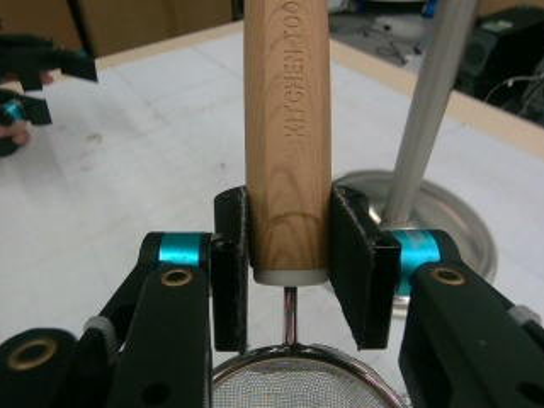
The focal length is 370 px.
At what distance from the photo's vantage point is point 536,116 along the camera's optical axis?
1.538 metres

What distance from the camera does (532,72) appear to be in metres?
1.618

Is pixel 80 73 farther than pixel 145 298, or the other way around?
pixel 80 73

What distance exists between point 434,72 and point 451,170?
16.6 cm

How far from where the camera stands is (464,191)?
0.328 meters

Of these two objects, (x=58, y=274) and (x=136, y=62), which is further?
(x=136, y=62)

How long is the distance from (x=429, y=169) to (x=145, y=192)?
26.1 cm

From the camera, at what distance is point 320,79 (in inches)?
3.76

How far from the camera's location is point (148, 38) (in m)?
1.773

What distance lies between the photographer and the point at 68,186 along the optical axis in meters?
0.337

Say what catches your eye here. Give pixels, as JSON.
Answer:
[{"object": "mesh bowl", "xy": [296, 385]}]

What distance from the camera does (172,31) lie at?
1.831 meters

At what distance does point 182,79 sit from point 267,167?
453 millimetres

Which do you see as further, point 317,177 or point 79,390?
point 317,177

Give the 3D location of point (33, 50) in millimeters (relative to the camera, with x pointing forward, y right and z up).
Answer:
(334, -227, 146)

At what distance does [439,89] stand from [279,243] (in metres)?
0.163

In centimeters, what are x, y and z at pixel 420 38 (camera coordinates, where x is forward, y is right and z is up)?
(234.3, 91.9, 103.1)

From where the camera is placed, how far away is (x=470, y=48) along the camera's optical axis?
1496 millimetres
